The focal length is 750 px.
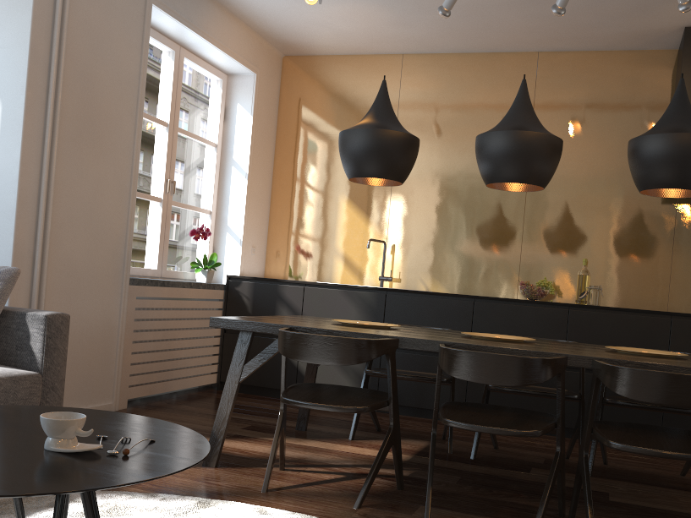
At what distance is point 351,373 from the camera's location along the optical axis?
17.5 feet

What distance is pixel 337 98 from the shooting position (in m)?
6.28

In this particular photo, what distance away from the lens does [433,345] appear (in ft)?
10.1

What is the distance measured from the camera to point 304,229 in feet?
20.7

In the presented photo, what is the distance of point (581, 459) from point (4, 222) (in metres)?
2.91

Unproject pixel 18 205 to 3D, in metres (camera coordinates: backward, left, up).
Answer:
(-3.73, 1.61, 0.26)

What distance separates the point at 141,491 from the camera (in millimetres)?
2906

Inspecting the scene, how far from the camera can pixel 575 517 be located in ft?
9.87

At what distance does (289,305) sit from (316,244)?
0.87 m

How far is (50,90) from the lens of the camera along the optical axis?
3867mm

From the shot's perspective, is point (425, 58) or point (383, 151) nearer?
point (383, 151)

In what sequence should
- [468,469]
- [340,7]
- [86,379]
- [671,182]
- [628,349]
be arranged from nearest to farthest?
1. [671,182]
2. [628,349]
3. [468,469]
4. [86,379]
5. [340,7]

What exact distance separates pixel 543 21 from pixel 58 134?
323 cm

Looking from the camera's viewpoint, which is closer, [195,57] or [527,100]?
[527,100]

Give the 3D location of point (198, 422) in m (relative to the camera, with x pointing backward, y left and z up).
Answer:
(-4.37, 0.86, -0.96)

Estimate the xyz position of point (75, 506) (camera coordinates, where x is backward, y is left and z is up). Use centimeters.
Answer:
(-262, 95, -87)

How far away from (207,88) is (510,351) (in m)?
53.8

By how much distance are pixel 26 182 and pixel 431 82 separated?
3.35 metres

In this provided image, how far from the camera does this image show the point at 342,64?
629 centimetres

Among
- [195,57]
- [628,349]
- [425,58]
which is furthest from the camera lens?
[425,58]

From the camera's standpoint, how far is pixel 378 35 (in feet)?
18.8

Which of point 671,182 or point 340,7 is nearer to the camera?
point 671,182

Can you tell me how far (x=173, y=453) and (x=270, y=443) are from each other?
2.43m
